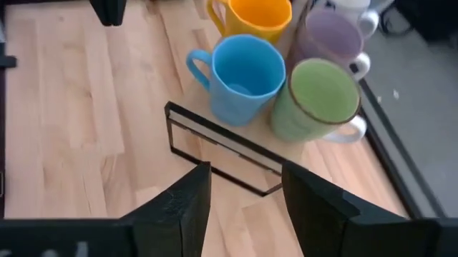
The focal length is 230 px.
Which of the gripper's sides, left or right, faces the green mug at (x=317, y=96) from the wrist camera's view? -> right
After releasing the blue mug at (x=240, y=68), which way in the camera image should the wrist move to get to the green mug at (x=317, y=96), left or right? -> right
